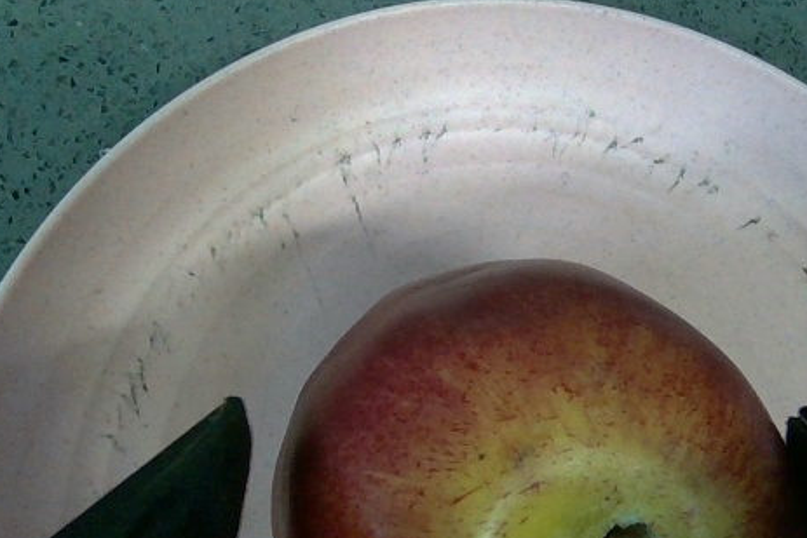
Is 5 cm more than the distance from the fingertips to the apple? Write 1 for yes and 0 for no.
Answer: 1
